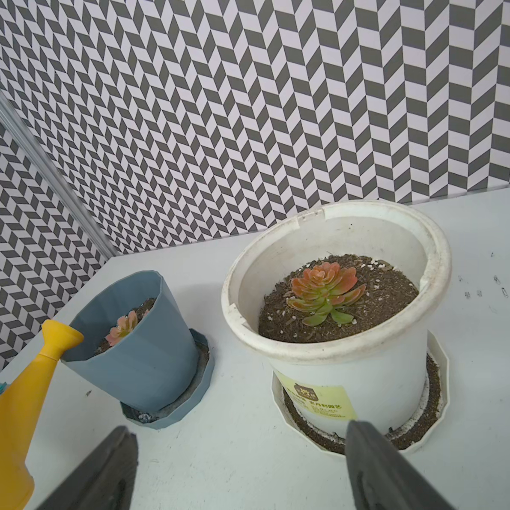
Operator: teleop here, will the blue pot located at (x=144, y=370) fit between the pads at 10 cm open? Answer yes or no.
Robot: No.
Operator: So which is further, the white pot located at (x=362, y=373) or the blue pot located at (x=144, y=370)?
Robot: The blue pot.
Operator: Camera-to-red-green succulent located at (x=324, y=293) range, in cm? No need to be exact.
Robot: Roughly 24 cm.
